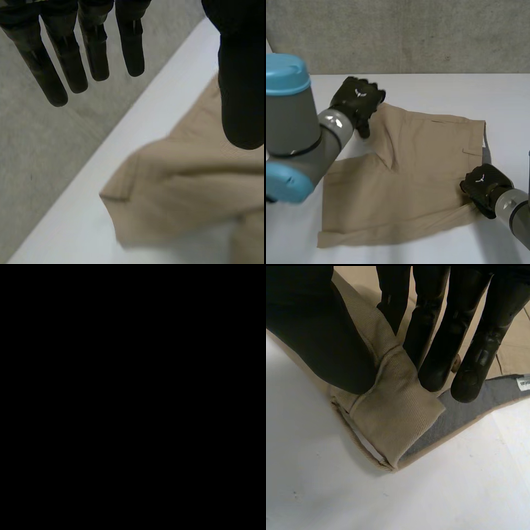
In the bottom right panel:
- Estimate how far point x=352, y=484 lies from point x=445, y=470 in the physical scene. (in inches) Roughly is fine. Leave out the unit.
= 3
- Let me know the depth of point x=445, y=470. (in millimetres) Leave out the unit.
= 169
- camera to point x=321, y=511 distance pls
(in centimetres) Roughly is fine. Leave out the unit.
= 13
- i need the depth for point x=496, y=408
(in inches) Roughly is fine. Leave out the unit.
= 9
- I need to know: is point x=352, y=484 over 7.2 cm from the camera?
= yes
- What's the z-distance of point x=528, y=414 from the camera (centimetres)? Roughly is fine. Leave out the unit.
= 25
